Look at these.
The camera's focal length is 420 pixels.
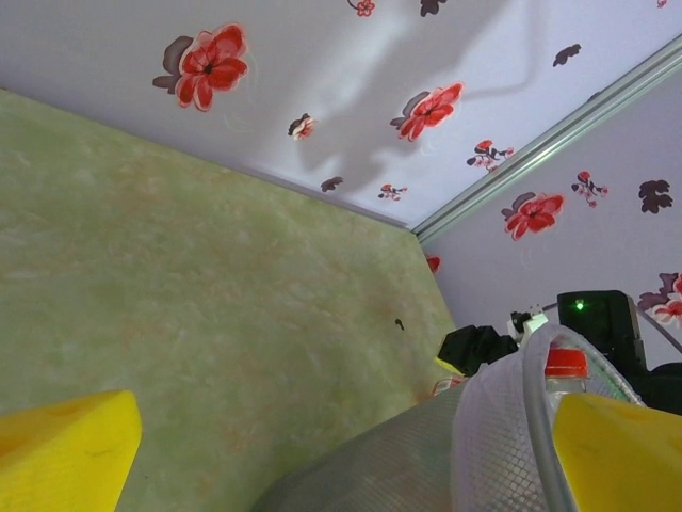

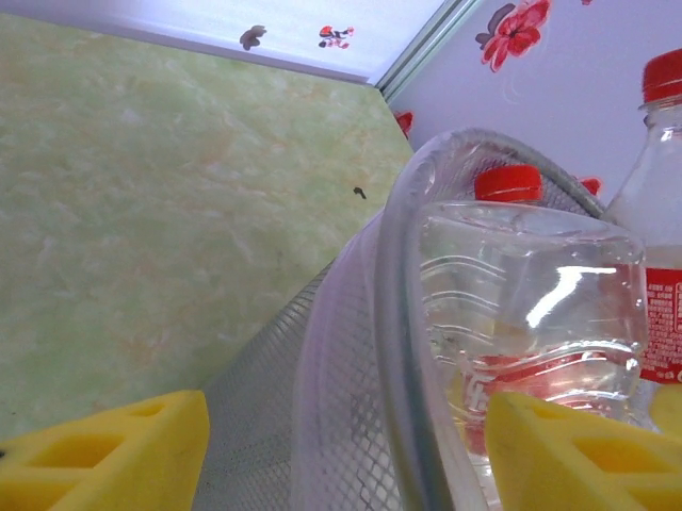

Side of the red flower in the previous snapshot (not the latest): left.
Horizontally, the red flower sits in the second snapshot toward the right.
